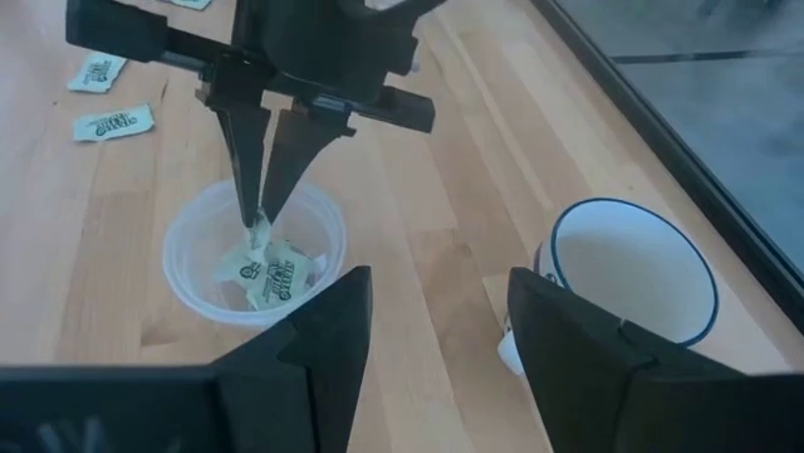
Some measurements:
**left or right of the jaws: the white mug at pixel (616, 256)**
Right!

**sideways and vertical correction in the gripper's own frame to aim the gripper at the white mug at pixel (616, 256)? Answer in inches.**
Go 4.6 inches to the right and 1.8 inches down.

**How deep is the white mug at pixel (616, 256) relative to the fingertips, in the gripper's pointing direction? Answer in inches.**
I'd say 4.8 inches.

